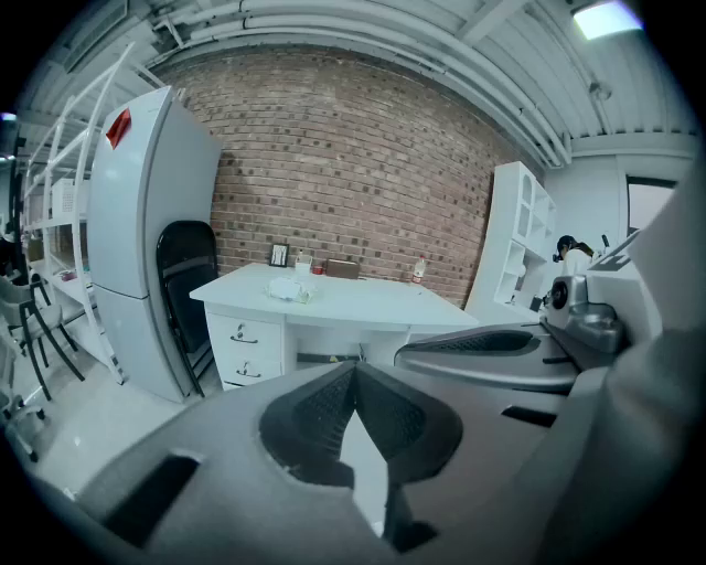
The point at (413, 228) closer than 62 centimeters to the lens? Nope
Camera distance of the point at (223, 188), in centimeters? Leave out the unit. 82.4
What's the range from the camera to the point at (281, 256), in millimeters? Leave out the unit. 987
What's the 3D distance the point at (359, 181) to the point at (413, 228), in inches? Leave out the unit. 19.3
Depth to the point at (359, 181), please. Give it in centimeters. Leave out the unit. 96.8
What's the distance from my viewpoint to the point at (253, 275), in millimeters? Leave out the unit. 755
